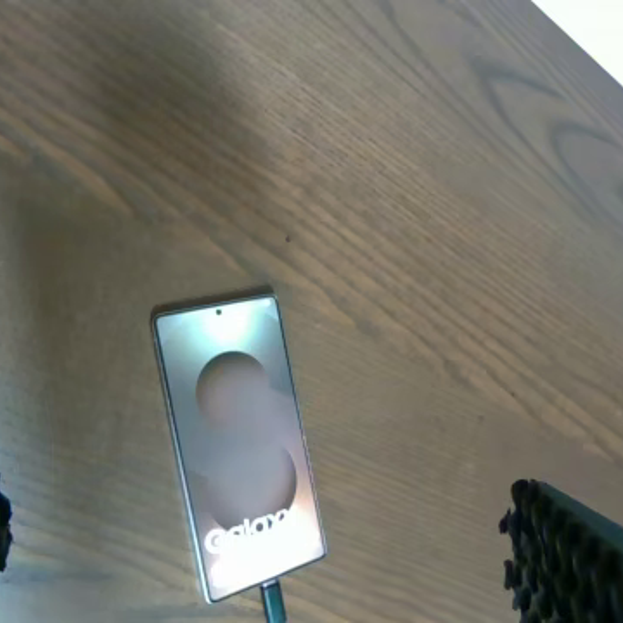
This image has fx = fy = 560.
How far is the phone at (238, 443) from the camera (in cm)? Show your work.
True size ≈ 16.0 cm
Edge pixels: (211, 305), (266, 579)
Size in the image = √((266 - 211)² + (579 - 305)²) = 279 px
Depth = focal length × true size / size in the image = 560 × 16.0 / 279 = 32.1 cm
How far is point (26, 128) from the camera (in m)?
0.298
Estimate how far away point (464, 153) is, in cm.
44.3
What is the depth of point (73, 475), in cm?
29.0
